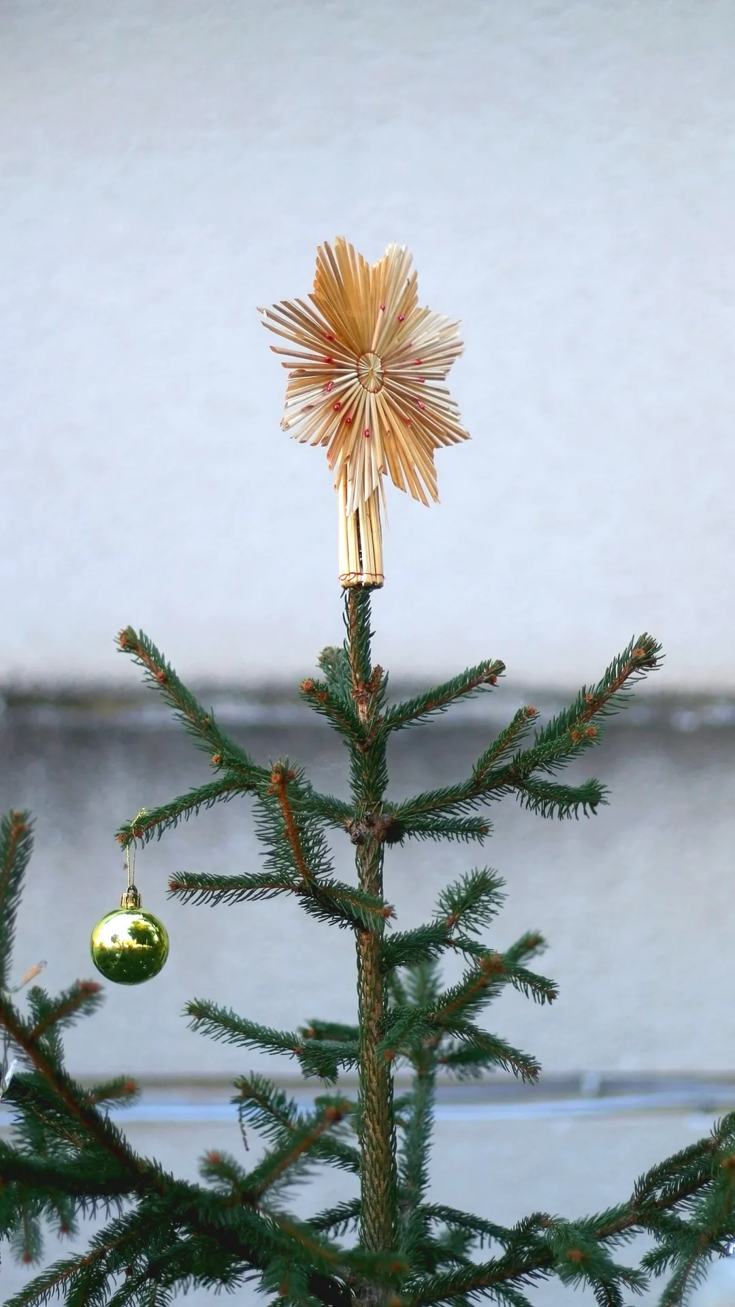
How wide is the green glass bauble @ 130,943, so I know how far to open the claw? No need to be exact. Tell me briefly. Something like 5cm.
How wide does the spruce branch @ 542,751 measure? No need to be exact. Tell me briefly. Around 8cm across.
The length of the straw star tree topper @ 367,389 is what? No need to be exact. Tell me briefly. around 24cm
